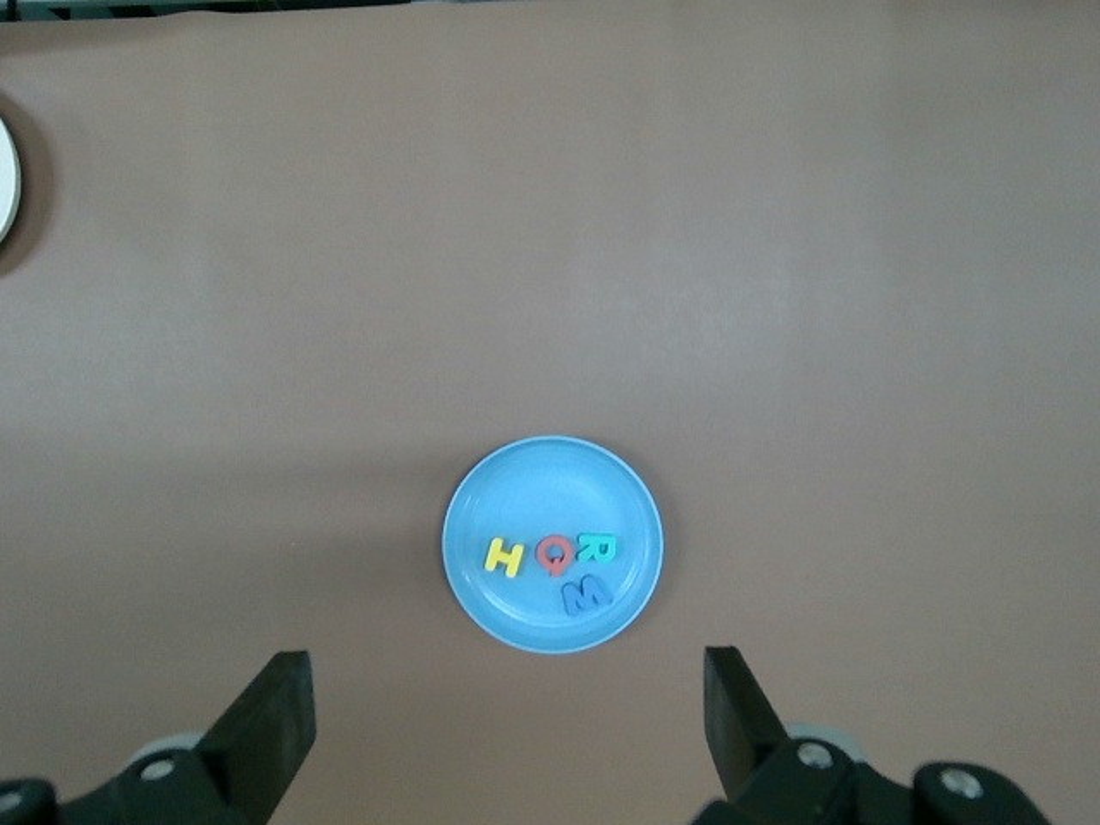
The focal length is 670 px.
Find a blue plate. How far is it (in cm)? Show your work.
Position in the image: (552, 528)
Opposite edges: (442, 544), (662, 544)
Span in pixels = 662 - 442 = 220 px
Physical span ≈ 19.7 cm
Distance = focal length × physical span / span in pixels = 670 × 19.7 / 220 = 60.0 cm
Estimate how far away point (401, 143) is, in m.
0.602
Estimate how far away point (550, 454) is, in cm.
60.3
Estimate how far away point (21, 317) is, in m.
0.628
